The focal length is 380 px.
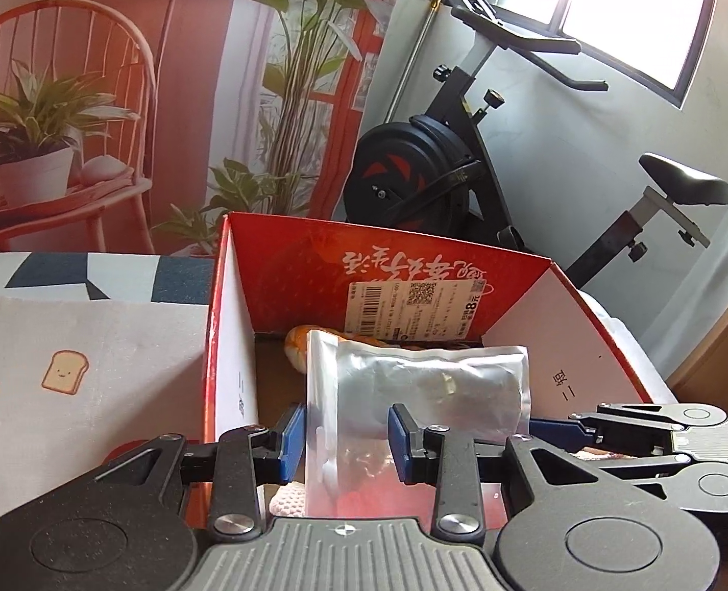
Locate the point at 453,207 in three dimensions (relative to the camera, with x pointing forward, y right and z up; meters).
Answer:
(1.063, 0.257, 0.255)

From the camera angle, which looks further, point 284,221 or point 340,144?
point 340,144

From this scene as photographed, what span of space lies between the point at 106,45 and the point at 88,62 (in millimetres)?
36

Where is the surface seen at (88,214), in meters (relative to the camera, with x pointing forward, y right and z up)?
(0.537, -0.485, 0.154)

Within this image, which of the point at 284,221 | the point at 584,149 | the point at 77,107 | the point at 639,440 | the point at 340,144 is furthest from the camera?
the point at 584,149

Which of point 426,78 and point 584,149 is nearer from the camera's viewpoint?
point 584,149

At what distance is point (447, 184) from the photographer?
102.0cm

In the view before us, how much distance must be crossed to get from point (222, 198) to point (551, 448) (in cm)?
78.0

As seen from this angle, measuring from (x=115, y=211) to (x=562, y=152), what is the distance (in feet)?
3.961

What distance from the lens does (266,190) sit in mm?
808

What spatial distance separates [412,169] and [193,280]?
871 millimetres

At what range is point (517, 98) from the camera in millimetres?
1080

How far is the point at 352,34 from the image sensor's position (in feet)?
2.235

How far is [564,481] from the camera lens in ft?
0.250

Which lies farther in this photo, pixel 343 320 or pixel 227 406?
pixel 343 320

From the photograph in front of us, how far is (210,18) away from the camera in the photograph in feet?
1.552

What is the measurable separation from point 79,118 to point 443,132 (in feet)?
2.957

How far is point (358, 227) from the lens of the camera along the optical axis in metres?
0.288

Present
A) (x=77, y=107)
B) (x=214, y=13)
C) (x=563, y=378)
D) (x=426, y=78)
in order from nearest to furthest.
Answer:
1. (x=563, y=378)
2. (x=77, y=107)
3. (x=214, y=13)
4. (x=426, y=78)

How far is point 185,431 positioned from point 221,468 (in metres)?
0.215

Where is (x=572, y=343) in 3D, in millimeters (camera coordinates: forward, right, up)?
(311, 192, -41)

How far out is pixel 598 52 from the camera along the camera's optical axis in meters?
0.929

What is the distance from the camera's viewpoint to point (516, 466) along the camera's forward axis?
8.0 cm
